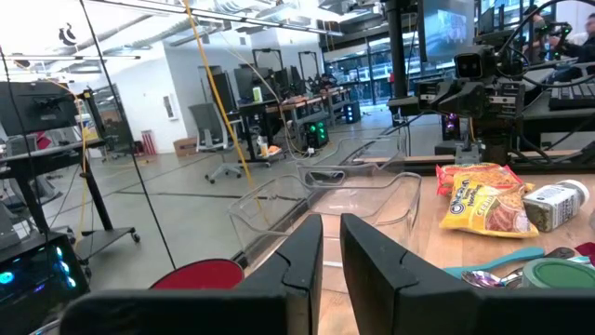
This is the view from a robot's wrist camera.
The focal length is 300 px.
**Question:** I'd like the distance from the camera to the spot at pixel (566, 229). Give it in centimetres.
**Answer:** about 41.8 cm

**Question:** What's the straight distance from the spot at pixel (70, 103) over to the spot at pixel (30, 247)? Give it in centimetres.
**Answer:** about 117.2 cm

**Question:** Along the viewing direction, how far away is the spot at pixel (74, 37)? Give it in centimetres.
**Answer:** about 524.9 cm

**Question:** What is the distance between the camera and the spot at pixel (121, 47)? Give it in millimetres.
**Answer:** about 5838 mm

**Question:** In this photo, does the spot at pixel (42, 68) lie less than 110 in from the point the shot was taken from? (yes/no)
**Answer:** no

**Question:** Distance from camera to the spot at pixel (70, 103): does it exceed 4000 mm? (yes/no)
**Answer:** no

